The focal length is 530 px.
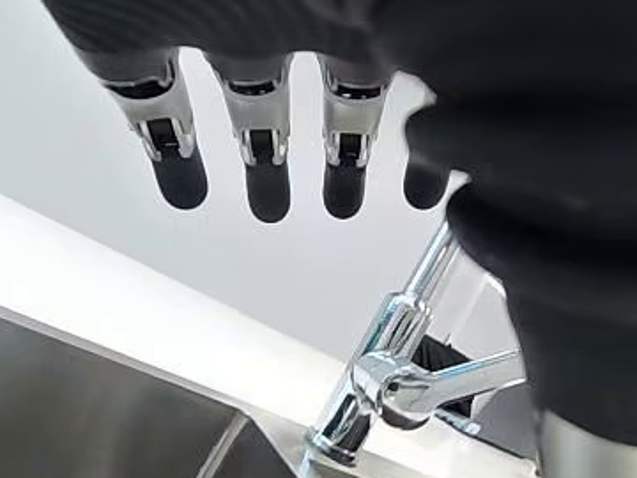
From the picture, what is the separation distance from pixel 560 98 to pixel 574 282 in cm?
1.8

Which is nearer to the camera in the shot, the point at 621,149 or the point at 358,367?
the point at 621,149

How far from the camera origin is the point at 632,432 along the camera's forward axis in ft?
0.187

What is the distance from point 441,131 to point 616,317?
0.082 feet

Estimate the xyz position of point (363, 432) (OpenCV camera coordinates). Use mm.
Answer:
(38, 160, 442)

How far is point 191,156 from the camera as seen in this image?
153 mm

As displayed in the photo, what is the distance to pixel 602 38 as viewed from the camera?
0.040 metres

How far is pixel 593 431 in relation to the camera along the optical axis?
59 millimetres

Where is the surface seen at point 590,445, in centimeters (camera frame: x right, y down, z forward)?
(3.2, 2.4, 6.1)

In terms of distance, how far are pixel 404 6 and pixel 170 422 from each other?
416 millimetres

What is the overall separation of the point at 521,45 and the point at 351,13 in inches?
0.73

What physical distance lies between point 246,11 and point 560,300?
0.161 ft

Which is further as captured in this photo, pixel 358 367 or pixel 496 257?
pixel 358 367

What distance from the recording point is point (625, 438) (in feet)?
0.190

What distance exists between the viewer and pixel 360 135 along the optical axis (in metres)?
0.186

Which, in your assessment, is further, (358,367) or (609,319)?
(358,367)

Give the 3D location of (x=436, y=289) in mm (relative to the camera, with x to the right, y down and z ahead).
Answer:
(109, 46, 486)

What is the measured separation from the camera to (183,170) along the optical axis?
0.518 ft

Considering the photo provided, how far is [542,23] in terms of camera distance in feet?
0.137

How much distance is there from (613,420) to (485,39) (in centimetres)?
4.4

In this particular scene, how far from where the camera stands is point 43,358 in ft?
1.173
